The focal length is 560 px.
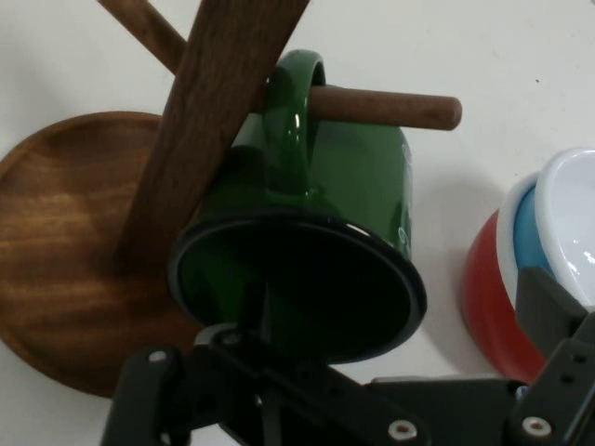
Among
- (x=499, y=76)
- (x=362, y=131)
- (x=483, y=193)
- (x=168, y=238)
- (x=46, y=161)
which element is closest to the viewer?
(x=362, y=131)

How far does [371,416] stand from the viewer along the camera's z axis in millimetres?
99

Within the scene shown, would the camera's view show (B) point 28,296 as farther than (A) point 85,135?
No

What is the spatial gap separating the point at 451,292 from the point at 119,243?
222 mm

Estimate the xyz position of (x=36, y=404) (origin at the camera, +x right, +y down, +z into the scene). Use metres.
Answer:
(-0.112, 0.078, 0.243)

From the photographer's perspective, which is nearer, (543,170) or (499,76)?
(543,170)

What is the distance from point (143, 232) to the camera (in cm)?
23.7

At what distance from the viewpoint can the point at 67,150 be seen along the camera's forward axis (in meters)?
0.29

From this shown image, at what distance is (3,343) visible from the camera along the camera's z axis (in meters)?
0.24

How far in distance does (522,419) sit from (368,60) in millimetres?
384

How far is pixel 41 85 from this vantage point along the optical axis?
1.014 ft

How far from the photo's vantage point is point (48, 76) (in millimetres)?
314

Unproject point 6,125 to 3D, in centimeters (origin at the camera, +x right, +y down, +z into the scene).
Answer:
(-14.9, -4.9, 29.0)

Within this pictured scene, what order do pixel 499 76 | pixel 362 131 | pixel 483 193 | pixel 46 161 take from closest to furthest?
pixel 362 131, pixel 46 161, pixel 483 193, pixel 499 76

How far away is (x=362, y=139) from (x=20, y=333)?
0.17m

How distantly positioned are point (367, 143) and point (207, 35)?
0.07 meters

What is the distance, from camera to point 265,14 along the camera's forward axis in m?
0.14

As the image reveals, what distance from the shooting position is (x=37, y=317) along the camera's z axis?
247mm

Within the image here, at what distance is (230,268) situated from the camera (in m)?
0.22

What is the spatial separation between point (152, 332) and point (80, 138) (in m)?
0.11

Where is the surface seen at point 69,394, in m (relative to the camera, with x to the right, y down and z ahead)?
(-0.100, 0.076, 0.250)

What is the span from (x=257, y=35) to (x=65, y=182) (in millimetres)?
170
